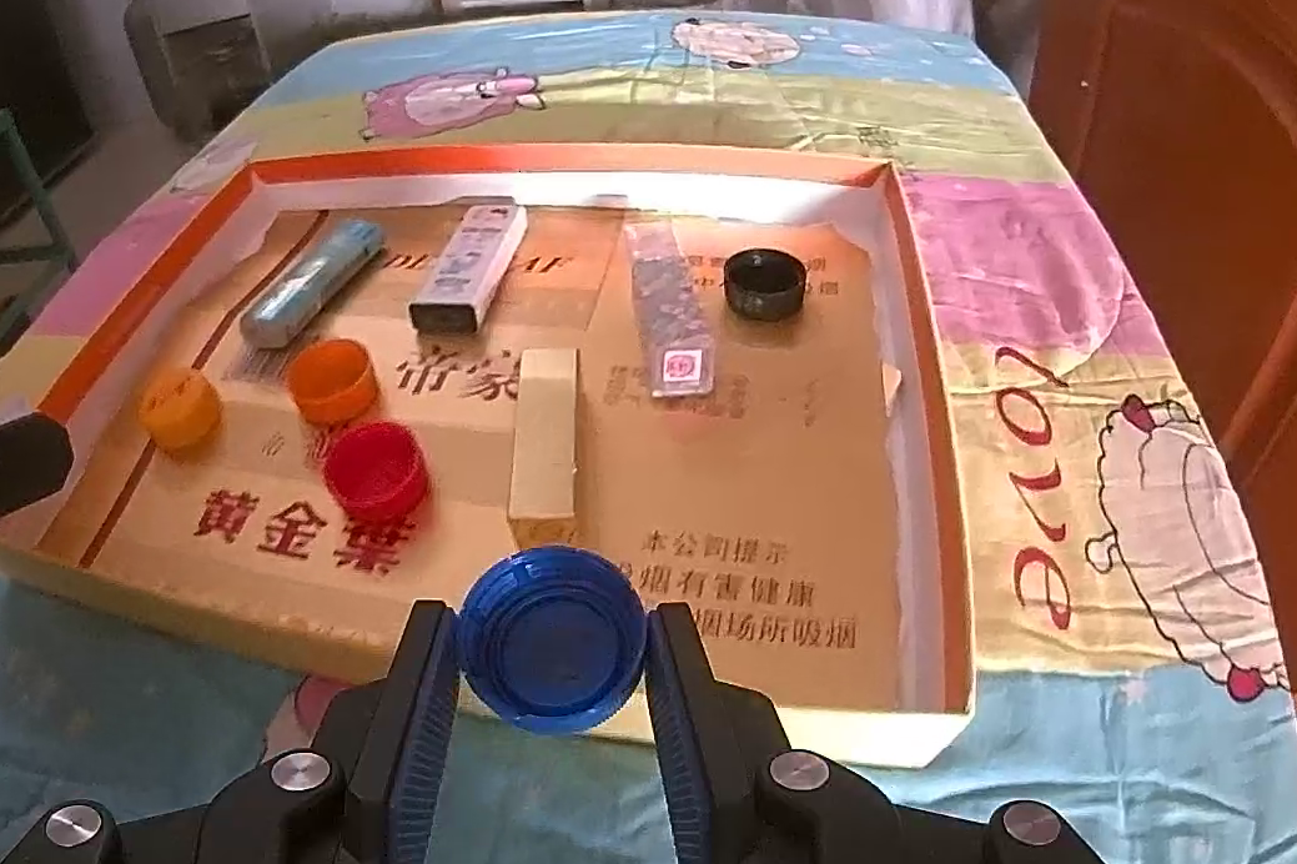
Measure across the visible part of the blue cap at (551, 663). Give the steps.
True size ≈ 3.1 cm
Edges: (551, 544), (551, 734)
Size in pixels = 734 − 544 = 190 px
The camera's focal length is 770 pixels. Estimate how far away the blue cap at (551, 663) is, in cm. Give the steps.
Distance from the camera = focal length × true size / size in pixels = 770 × 3.1 / 190 = 12.6 cm
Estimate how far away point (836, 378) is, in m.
0.24
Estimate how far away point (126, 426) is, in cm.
26.6
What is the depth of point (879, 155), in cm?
34.8
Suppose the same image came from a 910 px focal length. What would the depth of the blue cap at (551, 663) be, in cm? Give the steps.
Distance from the camera = focal length × true size / size in pixels = 910 × 3.1 / 190 = 14.8 cm
